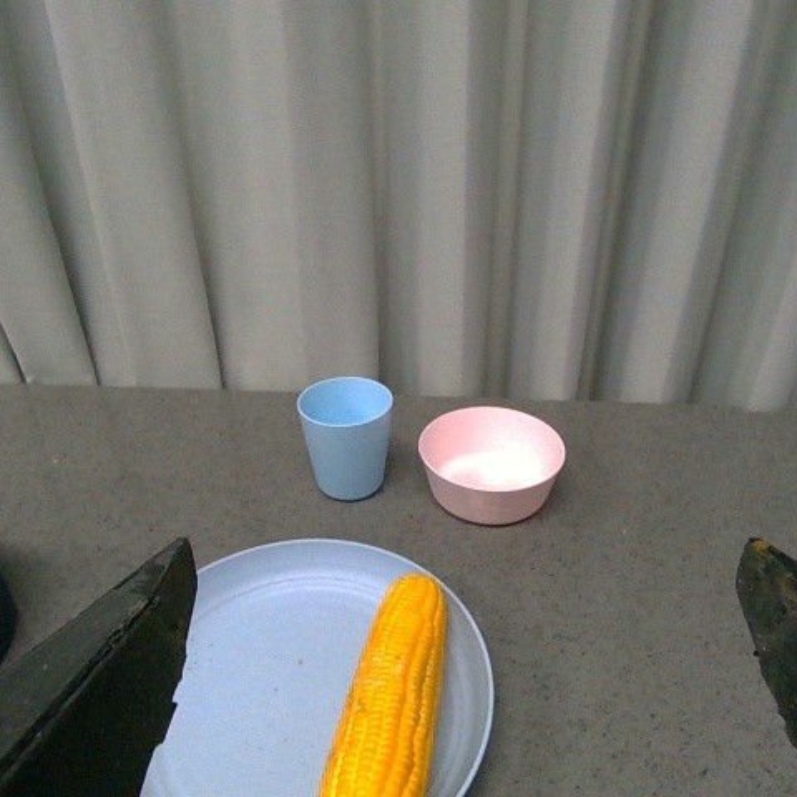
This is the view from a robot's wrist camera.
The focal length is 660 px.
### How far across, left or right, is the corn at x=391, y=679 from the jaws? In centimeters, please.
1.3 left

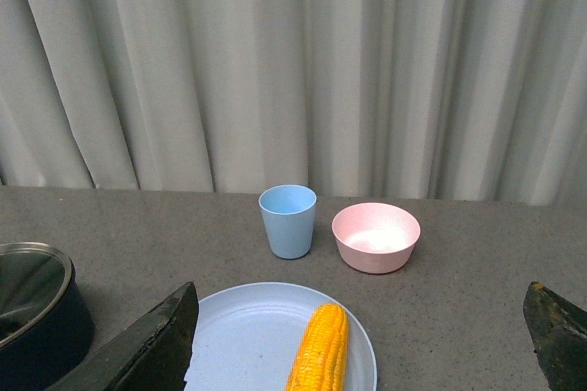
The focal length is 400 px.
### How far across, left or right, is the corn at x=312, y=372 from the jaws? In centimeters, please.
1.5 left

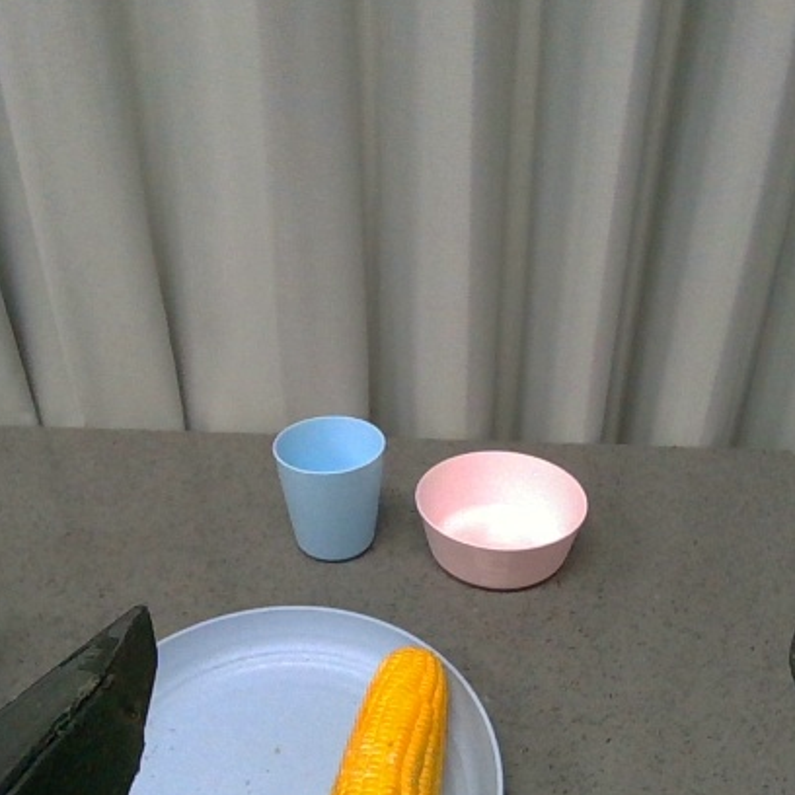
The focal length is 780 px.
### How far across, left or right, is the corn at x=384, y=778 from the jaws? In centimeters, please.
1.3 left

